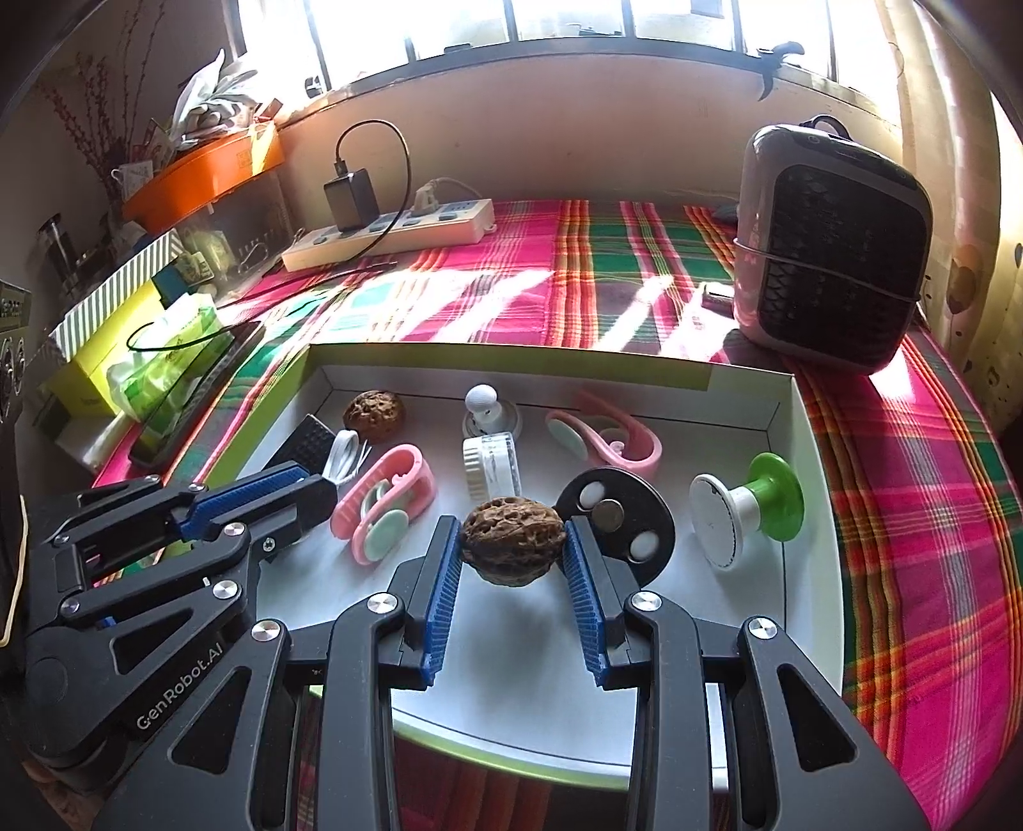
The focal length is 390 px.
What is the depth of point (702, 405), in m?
0.156
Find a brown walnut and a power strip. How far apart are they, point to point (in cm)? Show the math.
Brown walnut: at (515, 544), depth ≈ 10.5 cm
Power strip: at (395, 238), depth ≈ 35.3 cm
Gap across the image ≈ 25.3 cm
Depth gap = 35.3 − 10.5 = 24.8 cm
Straight-line distance = √(gap across the image² + depth gap²) = √(25.3² + 24.8²) = 35.4 cm
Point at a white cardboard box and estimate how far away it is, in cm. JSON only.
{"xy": [511, 360], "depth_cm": 17.0}
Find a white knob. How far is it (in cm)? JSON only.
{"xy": [485, 409], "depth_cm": 15.1}
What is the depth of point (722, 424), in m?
0.160
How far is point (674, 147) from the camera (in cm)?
35.8
